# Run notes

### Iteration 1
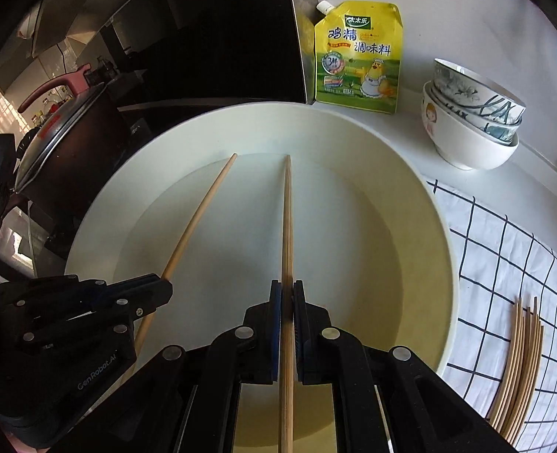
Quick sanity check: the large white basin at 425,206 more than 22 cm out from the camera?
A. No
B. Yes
A

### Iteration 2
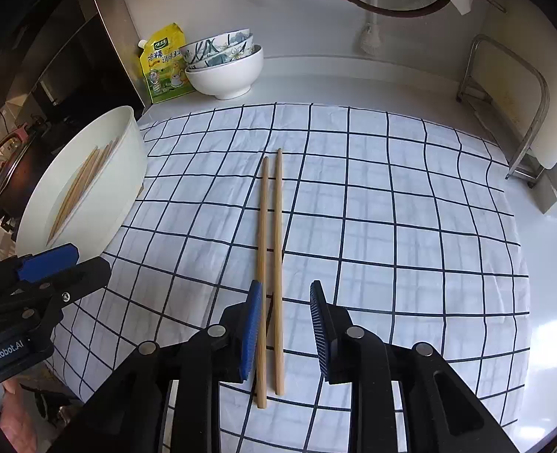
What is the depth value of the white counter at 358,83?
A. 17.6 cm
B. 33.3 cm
B
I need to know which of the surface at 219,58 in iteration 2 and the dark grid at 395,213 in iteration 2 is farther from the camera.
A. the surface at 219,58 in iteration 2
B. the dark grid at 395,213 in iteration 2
A
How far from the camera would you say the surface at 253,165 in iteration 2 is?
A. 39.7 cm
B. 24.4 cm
B
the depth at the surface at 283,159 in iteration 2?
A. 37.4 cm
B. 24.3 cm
B
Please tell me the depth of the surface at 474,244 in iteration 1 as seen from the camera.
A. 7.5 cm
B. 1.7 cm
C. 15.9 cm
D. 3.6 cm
C
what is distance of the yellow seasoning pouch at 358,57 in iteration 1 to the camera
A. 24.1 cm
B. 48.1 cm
A
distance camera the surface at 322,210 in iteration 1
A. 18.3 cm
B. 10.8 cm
A
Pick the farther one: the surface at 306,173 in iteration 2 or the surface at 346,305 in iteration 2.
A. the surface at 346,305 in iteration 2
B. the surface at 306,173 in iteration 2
B
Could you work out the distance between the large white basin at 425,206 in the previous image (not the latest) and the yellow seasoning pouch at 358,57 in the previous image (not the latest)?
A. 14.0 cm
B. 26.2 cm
B
